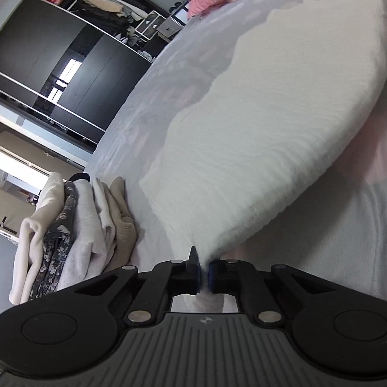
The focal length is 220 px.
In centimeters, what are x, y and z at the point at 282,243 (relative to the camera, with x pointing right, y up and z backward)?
(7.3, -4.1, -16.9)

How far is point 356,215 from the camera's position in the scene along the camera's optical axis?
127 millimetres

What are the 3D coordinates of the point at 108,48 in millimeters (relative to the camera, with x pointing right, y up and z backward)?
(-933, 1554, -1878)

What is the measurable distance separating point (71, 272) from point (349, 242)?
14.69 inches

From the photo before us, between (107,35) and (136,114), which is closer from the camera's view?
(136,114)

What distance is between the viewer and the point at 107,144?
1.061m

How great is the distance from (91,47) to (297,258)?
2.587 meters

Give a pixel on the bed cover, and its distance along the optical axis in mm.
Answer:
(383, 232), 106 mm

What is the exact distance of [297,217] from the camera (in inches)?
6.59

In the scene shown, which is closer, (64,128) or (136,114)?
(136,114)

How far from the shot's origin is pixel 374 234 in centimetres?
11.1

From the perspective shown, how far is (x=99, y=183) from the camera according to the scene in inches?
20.61

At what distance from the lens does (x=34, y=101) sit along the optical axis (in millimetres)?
1796

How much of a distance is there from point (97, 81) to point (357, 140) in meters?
2.488

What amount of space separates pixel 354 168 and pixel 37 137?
2633 millimetres

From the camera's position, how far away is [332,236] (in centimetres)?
13.6

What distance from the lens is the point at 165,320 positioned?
57 millimetres

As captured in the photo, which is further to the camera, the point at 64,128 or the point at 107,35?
the point at 64,128
